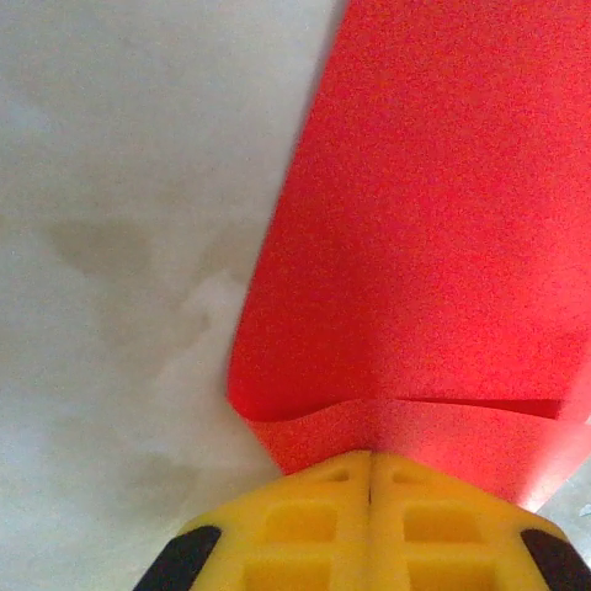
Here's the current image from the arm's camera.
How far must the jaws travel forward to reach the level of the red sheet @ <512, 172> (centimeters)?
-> 1.2 cm.
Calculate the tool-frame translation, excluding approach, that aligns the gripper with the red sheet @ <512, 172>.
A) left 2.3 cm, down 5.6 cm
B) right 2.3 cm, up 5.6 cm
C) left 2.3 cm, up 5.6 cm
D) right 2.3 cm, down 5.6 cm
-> B
